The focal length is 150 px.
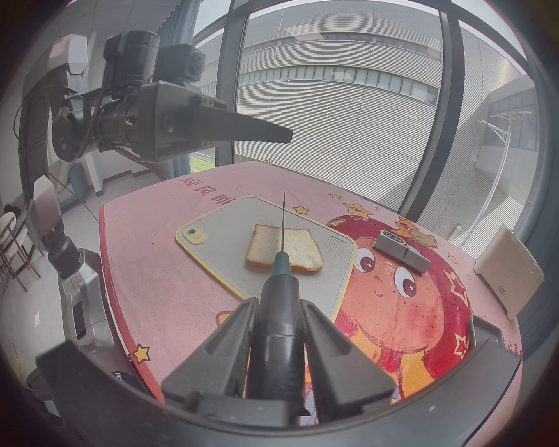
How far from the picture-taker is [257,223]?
0.267m

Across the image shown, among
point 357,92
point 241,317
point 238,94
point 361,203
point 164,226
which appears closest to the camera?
point 241,317

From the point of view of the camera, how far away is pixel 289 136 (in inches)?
4.26

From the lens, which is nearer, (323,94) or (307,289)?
(307,289)

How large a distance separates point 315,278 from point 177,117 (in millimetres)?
213

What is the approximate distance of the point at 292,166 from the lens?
1.020m

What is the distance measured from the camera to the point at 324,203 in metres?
0.379

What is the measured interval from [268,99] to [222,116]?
1145 millimetres

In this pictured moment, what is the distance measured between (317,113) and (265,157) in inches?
19.84

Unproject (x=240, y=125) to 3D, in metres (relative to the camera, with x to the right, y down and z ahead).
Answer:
(-0.028, -0.071, 0.096)

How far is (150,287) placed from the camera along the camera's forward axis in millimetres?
139

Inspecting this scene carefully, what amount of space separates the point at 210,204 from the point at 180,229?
99mm

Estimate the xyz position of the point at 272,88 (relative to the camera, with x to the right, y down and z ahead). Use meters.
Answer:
(-0.047, -0.941, 0.837)

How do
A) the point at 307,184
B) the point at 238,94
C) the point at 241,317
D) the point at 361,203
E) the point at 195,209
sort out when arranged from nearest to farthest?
the point at 241,317
the point at 195,209
the point at 361,203
the point at 307,184
the point at 238,94

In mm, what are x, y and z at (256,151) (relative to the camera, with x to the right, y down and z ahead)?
(-185, -586, 1154)

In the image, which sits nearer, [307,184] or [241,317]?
[241,317]

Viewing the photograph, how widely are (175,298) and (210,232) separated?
11.5cm

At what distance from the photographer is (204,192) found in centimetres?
34.6

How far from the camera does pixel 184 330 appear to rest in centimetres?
11.4

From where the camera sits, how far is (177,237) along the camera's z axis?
0.679 ft

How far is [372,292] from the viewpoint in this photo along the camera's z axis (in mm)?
177

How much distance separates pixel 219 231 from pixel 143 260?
12.4 cm

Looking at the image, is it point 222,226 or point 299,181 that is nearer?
point 222,226
